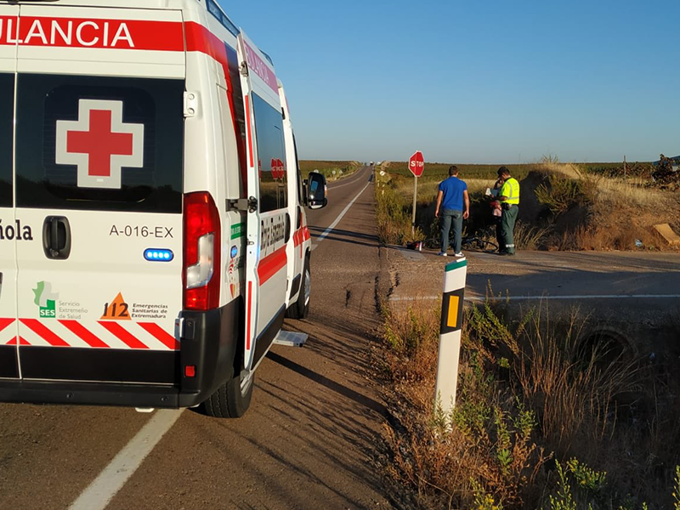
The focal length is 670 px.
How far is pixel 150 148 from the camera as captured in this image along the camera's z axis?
364cm

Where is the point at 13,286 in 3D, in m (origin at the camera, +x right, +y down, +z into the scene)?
(-1.78, 0.17, 3.69)

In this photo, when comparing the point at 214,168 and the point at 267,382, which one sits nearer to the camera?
the point at 214,168

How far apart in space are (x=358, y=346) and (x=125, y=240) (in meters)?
3.64

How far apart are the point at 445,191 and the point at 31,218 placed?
10279 millimetres

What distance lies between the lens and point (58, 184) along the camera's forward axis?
11.9 feet

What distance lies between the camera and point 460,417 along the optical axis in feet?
12.9

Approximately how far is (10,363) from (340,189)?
2014 inches

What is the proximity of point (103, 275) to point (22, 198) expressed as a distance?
59 centimetres

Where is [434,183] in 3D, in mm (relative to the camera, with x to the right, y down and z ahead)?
(6776, -5124, 47331)

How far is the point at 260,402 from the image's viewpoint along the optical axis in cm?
526

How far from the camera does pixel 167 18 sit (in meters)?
3.61

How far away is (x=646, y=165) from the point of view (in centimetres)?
2518

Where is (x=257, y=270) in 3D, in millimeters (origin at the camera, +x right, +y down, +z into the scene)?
(-541, 103, 4380)

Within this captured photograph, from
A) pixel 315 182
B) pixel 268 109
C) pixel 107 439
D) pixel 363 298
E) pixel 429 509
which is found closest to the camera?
pixel 429 509

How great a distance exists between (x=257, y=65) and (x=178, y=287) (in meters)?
2.18

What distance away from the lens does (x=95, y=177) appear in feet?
11.9

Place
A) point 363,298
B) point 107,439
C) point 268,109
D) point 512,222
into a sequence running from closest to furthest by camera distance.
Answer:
point 107,439, point 268,109, point 363,298, point 512,222

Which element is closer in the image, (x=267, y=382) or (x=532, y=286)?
(x=267, y=382)

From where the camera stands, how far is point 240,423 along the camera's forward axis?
15.8 feet

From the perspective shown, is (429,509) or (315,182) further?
(315,182)

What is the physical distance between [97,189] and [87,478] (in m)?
1.66

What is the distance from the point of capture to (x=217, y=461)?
164 inches
